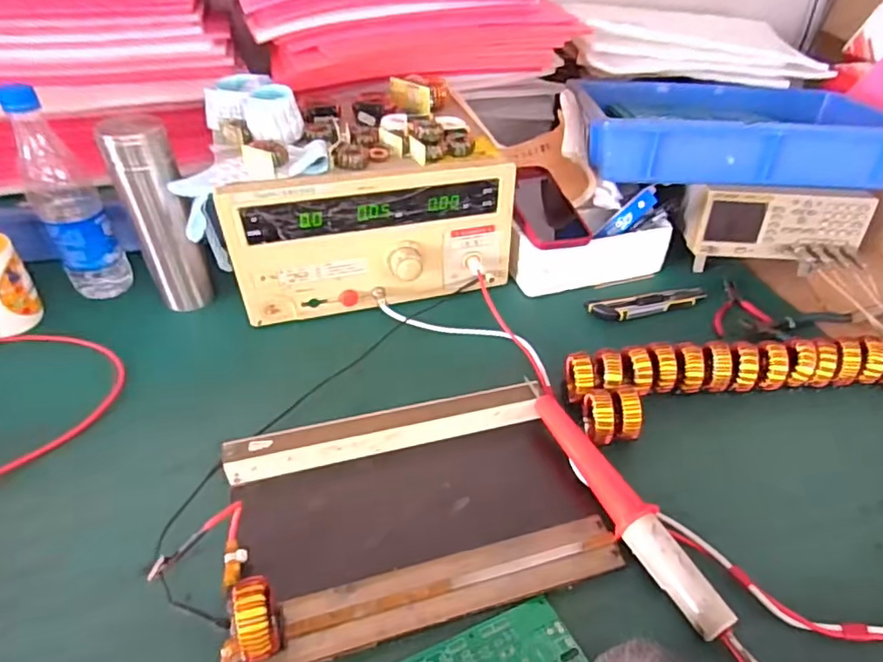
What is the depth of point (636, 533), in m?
0.475
